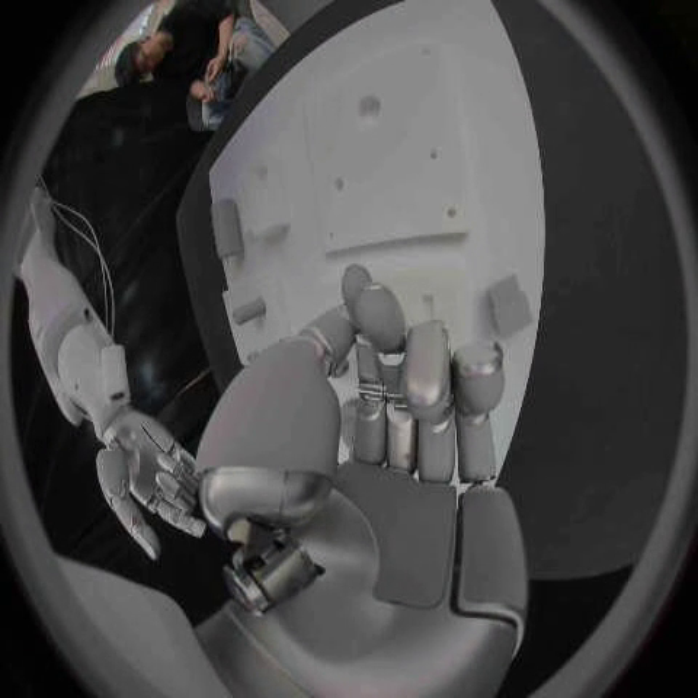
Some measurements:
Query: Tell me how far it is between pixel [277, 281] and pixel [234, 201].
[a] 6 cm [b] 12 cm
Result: [b] 12 cm
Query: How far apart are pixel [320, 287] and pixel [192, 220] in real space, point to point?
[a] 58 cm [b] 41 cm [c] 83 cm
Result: [b] 41 cm
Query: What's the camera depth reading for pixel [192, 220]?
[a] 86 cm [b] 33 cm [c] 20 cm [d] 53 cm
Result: [b] 33 cm
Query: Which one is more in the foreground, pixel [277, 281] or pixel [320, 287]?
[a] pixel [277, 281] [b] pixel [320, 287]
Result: [b] pixel [320, 287]
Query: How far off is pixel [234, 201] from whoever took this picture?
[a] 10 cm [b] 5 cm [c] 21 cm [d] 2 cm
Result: [c] 21 cm
